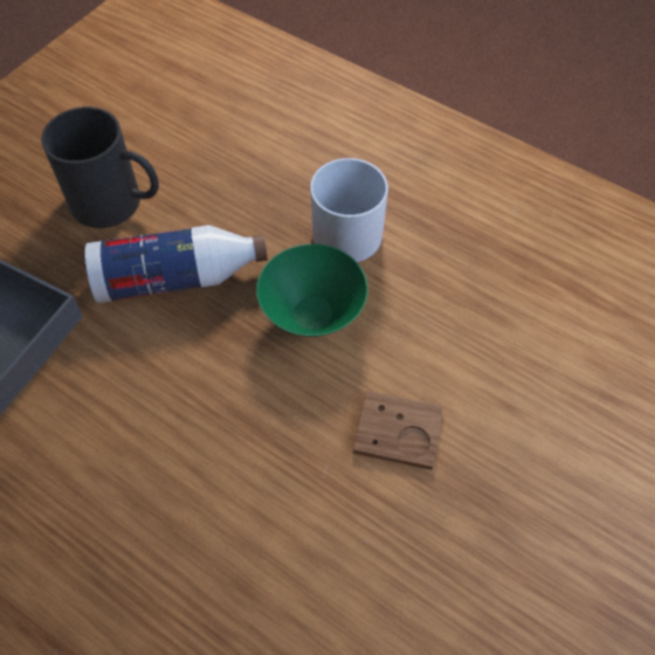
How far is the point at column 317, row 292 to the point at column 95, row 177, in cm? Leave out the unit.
27.3
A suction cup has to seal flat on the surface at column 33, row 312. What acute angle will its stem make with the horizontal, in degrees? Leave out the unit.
90
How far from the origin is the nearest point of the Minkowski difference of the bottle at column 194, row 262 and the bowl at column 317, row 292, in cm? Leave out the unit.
1.9
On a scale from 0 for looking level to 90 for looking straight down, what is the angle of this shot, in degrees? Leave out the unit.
58
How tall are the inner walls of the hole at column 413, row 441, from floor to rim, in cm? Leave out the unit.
0.4
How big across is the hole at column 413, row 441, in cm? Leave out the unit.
3.4
